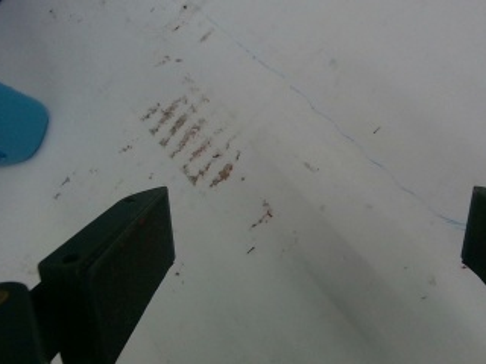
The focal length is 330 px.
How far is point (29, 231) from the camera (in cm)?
19.7
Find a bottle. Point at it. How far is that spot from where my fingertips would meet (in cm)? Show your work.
Where the fingertips would meet: pixel (314, 200), depth: about 11.2 cm
Bottle: pixel (8, 117), depth: about 19.1 cm
Ahead = object depth - fingertip depth = 19.1 - 11.2 = 7.9 cm
Right of the fingertips: about -17.2 cm
Down from the fingertips: about -4.4 cm
Straight-line distance = sqrt(ahead^2 + right^2 + down^2) = sqrt(7.9^2 + (-17.2)^2 + (-4.4)^2) = 19.4 cm
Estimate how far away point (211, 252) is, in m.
0.17
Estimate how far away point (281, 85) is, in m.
0.19
